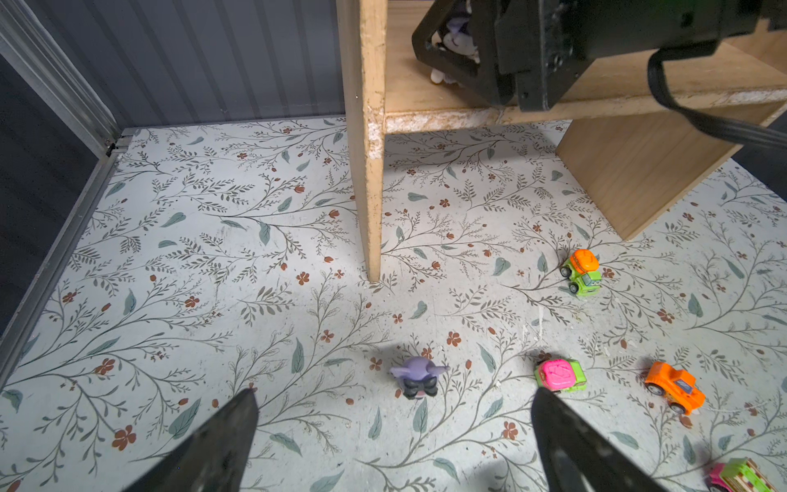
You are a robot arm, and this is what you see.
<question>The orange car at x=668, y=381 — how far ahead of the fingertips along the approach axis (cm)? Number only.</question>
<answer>13.2</answer>
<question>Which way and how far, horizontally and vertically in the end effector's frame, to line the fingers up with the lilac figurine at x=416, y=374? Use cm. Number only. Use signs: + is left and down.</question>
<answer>[-2.3, 12.1]</answer>
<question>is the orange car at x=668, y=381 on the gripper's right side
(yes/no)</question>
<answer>yes</answer>
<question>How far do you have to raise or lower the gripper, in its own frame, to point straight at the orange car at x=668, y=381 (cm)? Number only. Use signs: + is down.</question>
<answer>15.9</answer>
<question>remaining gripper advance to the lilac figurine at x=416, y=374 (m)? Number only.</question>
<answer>0.113</answer>
